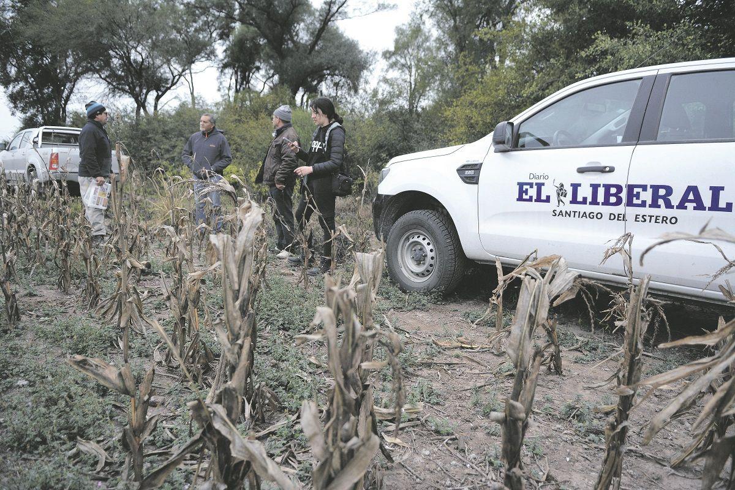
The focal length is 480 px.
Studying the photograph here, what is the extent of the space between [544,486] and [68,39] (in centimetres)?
2752

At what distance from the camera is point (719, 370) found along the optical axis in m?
1.24

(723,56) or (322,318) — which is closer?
(322,318)

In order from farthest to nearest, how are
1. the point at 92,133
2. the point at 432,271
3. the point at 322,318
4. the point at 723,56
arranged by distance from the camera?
the point at 723,56
the point at 92,133
the point at 432,271
the point at 322,318

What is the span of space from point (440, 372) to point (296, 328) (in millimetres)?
1139

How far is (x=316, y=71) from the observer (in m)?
29.8

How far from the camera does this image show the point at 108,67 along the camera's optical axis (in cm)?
2545

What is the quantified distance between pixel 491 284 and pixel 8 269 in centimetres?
435

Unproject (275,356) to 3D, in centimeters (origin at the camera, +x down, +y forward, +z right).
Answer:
(70, 306, -58)

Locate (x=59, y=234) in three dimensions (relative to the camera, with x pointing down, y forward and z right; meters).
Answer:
(-0.10, 4.33, -2.76)

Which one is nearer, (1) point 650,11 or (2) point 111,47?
(1) point 650,11

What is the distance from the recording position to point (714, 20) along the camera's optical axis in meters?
8.31

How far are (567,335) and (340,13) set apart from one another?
28.8 meters

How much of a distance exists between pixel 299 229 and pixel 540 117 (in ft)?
8.66

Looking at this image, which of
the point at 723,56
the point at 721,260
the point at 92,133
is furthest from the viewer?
the point at 723,56

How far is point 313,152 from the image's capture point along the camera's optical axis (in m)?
5.16

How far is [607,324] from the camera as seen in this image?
3.88 m

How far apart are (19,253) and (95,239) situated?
835mm

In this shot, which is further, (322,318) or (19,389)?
(19,389)

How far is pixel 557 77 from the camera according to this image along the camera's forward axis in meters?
10.6

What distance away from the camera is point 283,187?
5734mm

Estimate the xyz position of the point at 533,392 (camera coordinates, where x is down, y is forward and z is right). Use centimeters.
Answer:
(47, 156, 54)

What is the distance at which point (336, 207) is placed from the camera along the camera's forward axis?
11.3 meters
